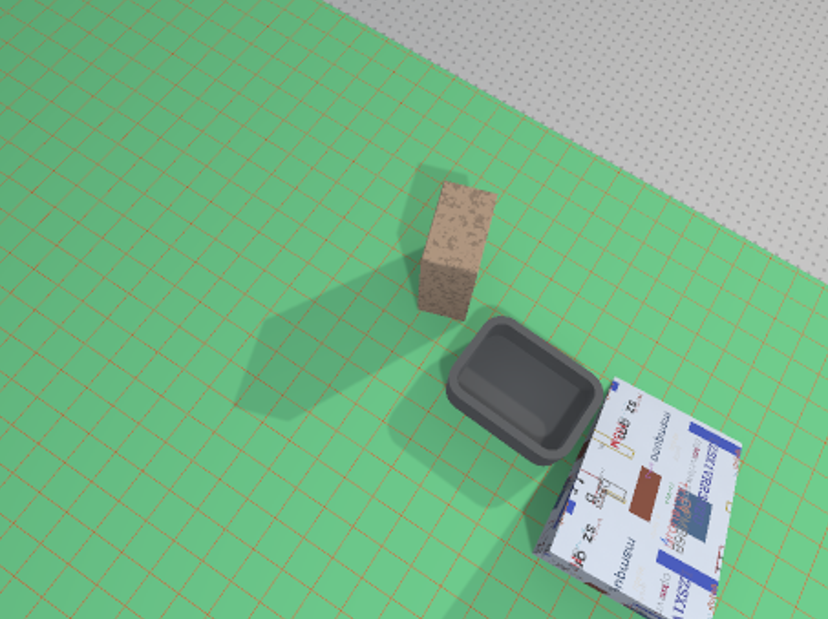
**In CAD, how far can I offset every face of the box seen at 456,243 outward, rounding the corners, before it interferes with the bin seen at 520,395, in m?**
0.017

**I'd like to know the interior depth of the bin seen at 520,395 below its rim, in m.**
0.026

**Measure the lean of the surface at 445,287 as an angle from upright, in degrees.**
0

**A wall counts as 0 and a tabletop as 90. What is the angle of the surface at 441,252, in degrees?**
89

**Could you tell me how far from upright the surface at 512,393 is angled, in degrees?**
90

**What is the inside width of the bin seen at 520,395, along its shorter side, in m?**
0.059

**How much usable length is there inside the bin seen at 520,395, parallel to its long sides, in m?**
0.088

